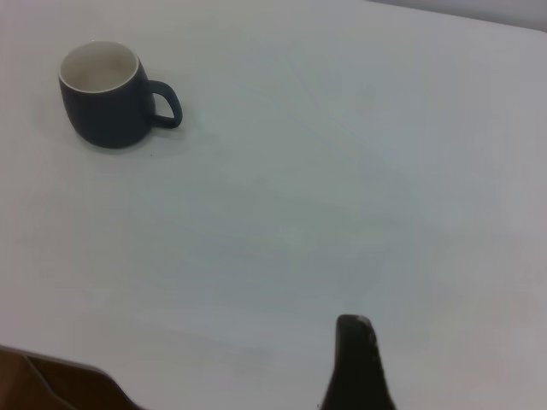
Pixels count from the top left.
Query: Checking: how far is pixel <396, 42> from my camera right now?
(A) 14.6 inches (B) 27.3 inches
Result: B
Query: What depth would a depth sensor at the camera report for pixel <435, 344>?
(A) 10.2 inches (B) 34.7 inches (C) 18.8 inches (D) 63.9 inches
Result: C
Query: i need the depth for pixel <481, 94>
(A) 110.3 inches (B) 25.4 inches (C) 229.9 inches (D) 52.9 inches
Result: B
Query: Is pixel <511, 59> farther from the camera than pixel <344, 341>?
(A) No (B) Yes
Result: B
